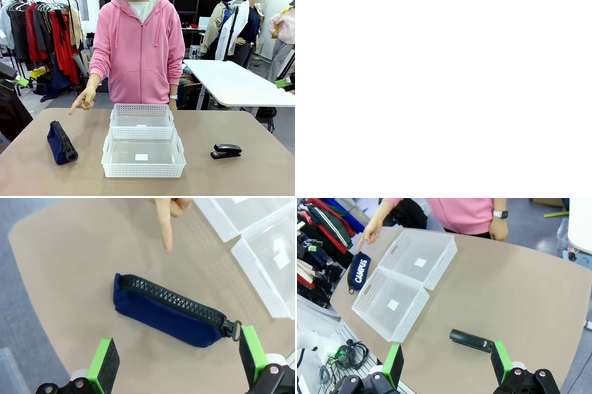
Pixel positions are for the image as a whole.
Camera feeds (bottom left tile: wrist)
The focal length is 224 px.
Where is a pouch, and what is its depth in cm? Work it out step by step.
Position in the image: (170, 318)
Edge pixels: (113, 288), (225, 337)
Size in the image = sqrt((225 - 113)**2 + (337 - 288)**2) = 122 px
True size ~ 21.3 cm
Distance from the camera = focal length * true size / size in the image = 224 * 21.3 / 122 = 39.1 cm
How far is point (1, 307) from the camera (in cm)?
115.0
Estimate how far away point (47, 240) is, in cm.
42.8
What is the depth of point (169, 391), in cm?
39.4
